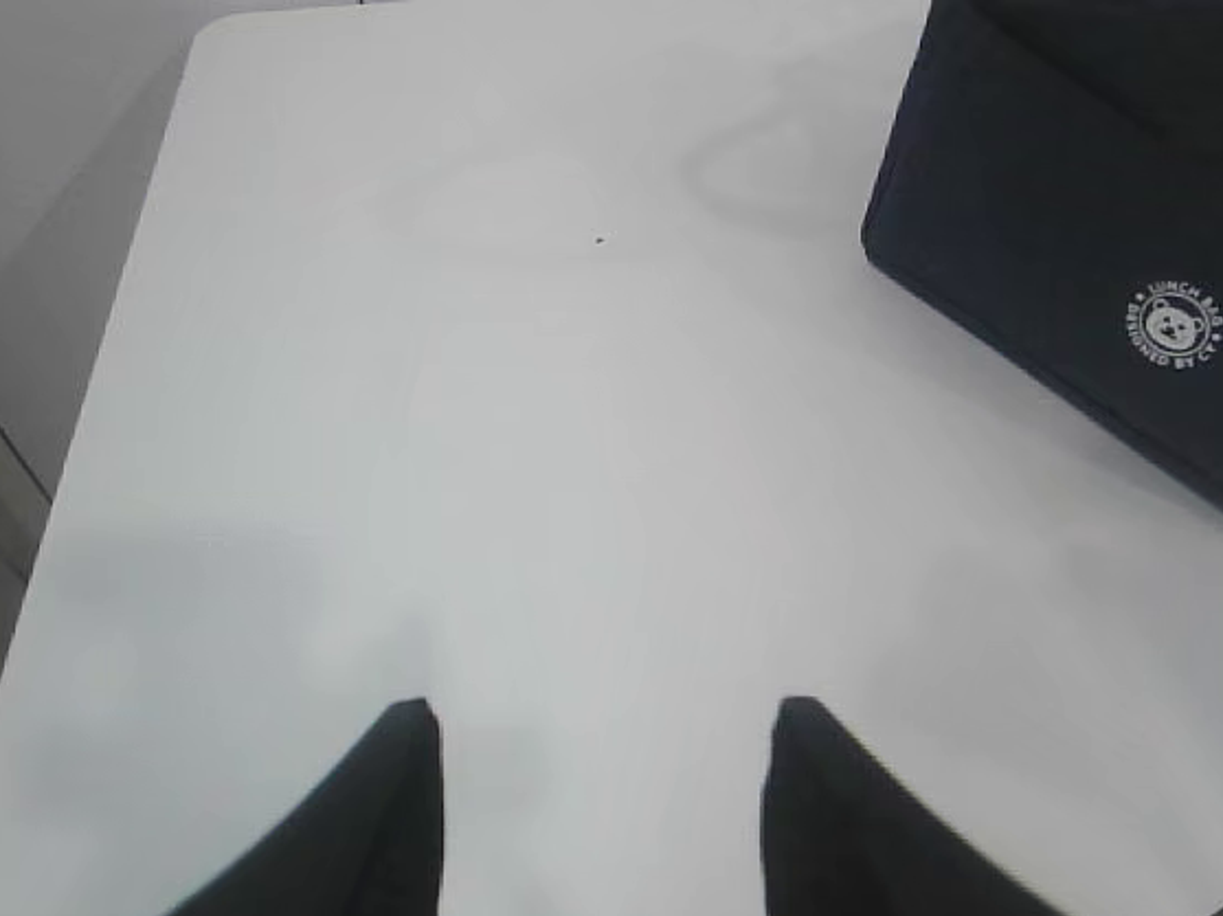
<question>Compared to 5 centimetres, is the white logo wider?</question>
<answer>nope</answer>
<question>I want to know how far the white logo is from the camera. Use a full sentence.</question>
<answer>The range from the camera to the white logo is 35.5 centimetres.</answer>
